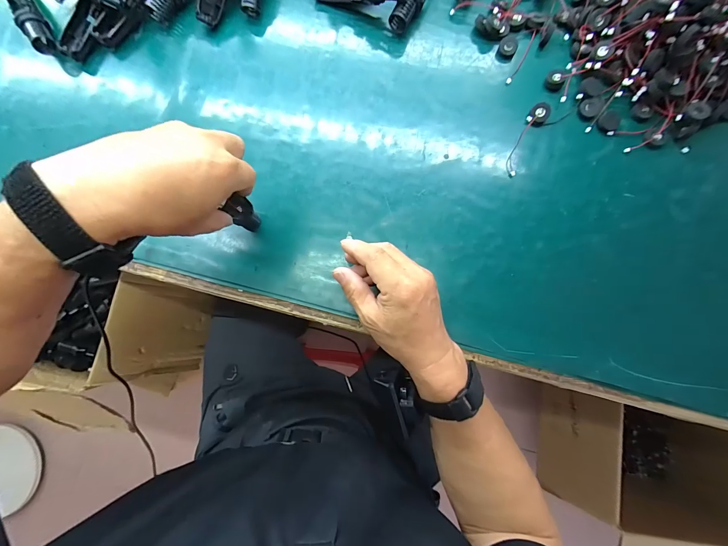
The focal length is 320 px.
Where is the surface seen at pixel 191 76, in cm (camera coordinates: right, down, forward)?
(-21.2, -24.1, 39.1)

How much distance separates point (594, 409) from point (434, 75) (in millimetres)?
841

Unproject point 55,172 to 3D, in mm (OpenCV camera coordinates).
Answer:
(-182, -59, 189)

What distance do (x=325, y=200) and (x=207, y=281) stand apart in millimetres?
165

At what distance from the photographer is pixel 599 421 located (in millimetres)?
767

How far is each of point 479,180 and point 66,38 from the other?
0.530 metres

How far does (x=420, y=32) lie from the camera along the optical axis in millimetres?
395

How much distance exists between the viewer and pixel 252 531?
210mm

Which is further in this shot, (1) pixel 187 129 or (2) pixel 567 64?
(2) pixel 567 64

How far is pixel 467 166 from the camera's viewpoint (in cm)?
37.2

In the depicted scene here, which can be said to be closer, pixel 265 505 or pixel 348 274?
pixel 265 505

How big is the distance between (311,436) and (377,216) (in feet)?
0.927

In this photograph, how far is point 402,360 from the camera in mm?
297

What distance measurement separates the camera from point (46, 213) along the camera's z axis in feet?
0.593

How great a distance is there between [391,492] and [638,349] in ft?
0.972

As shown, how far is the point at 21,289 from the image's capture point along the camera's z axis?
18.8cm

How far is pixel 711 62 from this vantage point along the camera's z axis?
0.335m

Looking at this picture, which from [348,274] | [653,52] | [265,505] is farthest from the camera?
[653,52]

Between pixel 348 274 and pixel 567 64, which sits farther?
pixel 567 64

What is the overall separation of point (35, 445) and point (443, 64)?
5.244 feet

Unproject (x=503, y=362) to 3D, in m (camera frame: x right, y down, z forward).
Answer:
(0.151, 0.097, 0.346)

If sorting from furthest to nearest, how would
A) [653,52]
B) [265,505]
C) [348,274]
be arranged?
[653,52] > [348,274] > [265,505]

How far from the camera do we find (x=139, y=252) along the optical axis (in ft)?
1.202
